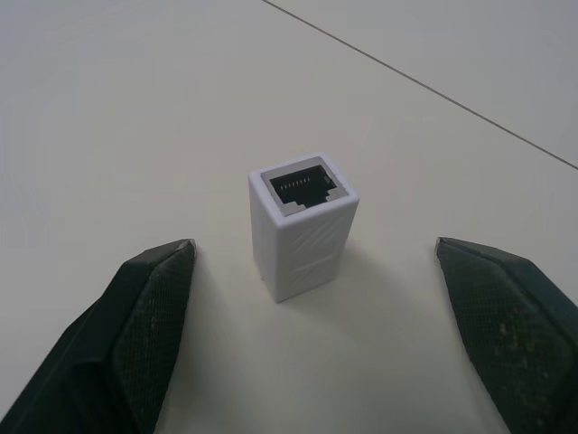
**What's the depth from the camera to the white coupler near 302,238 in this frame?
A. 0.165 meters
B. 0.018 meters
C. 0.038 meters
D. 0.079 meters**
D

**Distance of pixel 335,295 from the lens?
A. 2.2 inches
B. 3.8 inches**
B

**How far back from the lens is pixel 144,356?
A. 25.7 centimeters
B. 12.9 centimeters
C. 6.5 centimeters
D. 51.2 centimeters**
C

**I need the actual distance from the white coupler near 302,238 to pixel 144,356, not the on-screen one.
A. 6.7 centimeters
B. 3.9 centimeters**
B

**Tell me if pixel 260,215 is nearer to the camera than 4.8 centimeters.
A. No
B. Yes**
A

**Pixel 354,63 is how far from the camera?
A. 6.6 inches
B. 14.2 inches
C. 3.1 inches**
A

